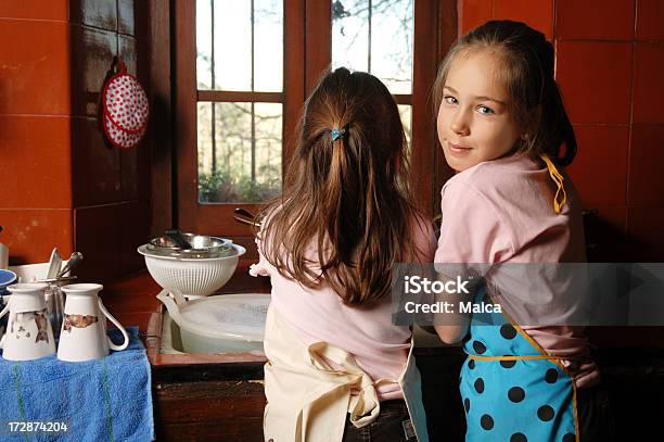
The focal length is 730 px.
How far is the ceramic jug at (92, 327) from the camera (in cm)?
117.8
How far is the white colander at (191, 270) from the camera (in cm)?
153.9
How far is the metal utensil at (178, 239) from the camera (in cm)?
165.9
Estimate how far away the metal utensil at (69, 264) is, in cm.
138.9
